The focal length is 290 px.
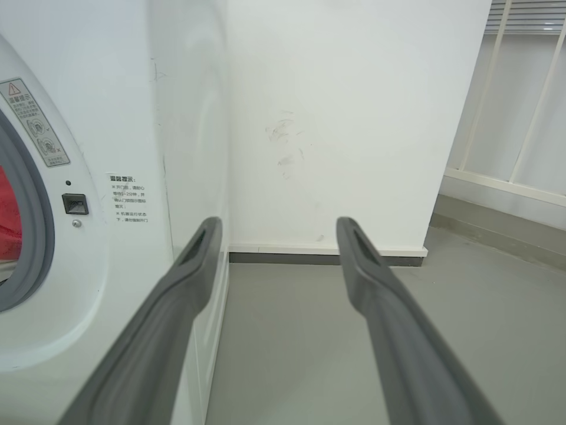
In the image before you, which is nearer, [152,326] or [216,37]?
[152,326]

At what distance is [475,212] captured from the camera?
1.446 metres

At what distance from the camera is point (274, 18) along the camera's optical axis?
72.8 cm

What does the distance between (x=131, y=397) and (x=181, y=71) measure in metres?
0.319

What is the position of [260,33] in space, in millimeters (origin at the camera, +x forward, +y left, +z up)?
(740, 57, 462)

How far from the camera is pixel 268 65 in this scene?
0.775 m

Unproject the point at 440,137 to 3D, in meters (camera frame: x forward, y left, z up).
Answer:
(0.886, -0.477, 0.228)

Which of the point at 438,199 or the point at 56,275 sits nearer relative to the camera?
the point at 56,275

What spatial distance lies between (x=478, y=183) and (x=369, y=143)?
36.07 inches

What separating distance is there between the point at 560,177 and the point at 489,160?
290 millimetres

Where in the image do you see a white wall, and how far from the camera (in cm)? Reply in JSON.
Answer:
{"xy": [335, 117], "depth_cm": 84.2}

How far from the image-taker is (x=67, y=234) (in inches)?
12.07

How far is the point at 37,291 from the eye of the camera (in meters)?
0.340

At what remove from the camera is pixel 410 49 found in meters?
0.775

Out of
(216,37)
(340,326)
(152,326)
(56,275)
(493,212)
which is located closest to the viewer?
(152,326)

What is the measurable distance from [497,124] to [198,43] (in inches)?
57.98

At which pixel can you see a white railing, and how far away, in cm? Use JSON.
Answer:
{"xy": [545, 88], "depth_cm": 119.1}

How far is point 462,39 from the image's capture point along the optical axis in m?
0.770

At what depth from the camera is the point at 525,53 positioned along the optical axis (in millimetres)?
1201
